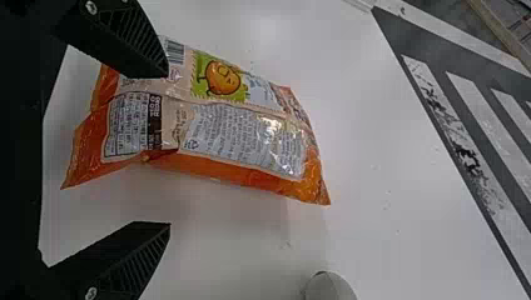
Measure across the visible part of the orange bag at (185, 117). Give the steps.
True size: about 19.9 cm
Endpoints: (91, 111), (310, 125)
Size in the image = sqrt((310 - 91)^2 + (125 - 111)^2) = 219 px
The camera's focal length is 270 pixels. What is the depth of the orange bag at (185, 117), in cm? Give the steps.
Distance from the camera = focal length * true size / size in the image = 270 * 19.9 / 219 = 24.5 cm
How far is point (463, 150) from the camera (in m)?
2.239
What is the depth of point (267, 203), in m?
0.282
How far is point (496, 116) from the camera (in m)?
2.995
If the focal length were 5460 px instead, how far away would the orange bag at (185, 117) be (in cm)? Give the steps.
Distance from the camera = focal length * true size / size in the image = 5460 * 19.9 / 219 = 496.1 cm
